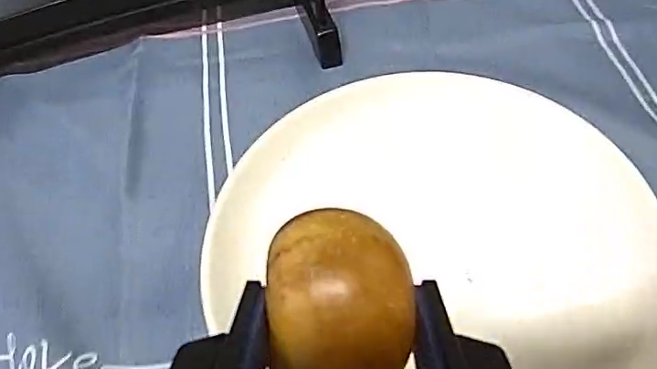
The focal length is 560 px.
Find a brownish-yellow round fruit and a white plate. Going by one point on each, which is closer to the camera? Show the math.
Brownish-yellow round fruit: at (340, 288), depth ≈ 10.8 cm
White plate: at (544, 237), depth ≈ 30.6 cm
Depths: 10.8 < 30.6
Answer: brownish-yellow round fruit
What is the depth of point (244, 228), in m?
0.301
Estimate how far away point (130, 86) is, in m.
0.408
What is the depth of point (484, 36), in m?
0.416
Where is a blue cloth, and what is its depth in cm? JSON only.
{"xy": [26, 288], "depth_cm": 30.0}
